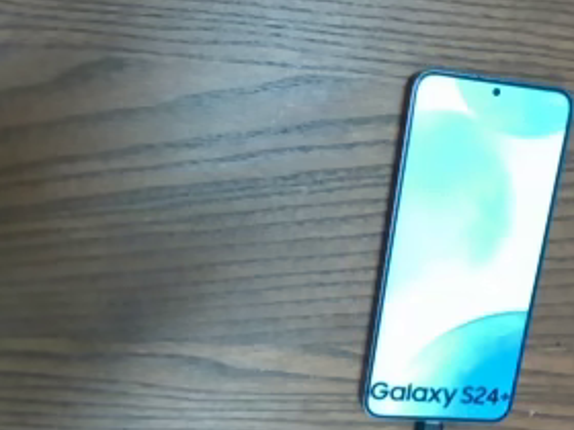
1. Quick one: depth of the phone in millimetres? Leave out the unit.
300
2. How much does the phone measure along its longest side in millimetres? Leave out the unit.
156
